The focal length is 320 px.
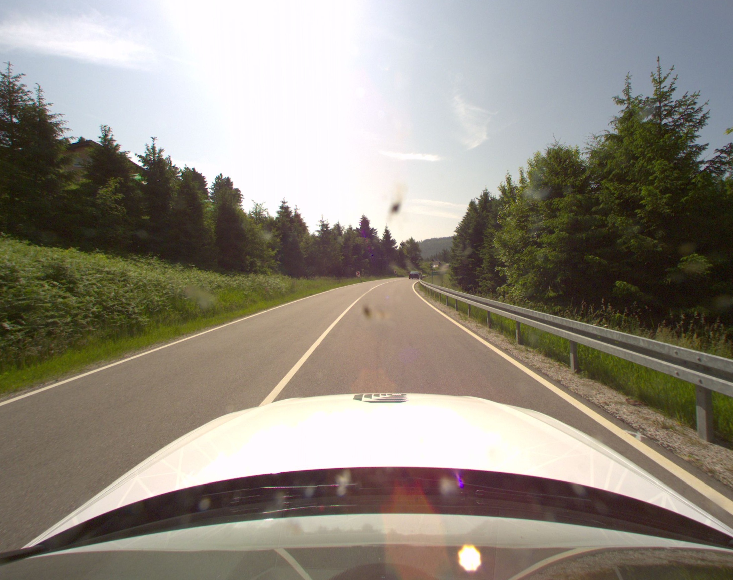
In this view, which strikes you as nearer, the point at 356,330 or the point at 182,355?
the point at 182,355

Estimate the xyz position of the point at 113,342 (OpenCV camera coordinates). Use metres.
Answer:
(-6.74, 1.35, 8.93)

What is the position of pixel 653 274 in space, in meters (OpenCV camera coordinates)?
(10.66, -0.56, 11.65)

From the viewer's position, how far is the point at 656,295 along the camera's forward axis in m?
11.2

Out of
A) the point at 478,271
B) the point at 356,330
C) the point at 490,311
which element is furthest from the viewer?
the point at 478,271

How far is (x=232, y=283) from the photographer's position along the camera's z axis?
59.3ft

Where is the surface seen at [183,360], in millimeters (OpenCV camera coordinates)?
(-3351, 1270, 6137)

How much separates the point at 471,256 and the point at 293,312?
90.7ft

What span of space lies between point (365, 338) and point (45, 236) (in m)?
17.9

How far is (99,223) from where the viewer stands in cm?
1705

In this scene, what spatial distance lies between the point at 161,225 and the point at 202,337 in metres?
14.9

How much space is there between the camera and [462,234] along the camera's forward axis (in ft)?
130

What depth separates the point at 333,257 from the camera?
152 feet

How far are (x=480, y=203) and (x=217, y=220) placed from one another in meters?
34.7

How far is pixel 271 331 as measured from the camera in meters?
8.69

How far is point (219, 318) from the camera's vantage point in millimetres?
11996

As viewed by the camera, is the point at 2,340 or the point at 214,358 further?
the point at 2,340

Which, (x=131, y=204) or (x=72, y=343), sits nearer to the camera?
(x=72, y=343)

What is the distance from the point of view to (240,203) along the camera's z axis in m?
28.9

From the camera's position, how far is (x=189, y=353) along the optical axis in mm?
6726

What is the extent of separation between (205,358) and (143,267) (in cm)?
1111

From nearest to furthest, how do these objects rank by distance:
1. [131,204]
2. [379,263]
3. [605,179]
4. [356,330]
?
1. [356,330]
2. [605,179]
3. [131,204]
4. [379,263]

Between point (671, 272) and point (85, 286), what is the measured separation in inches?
693
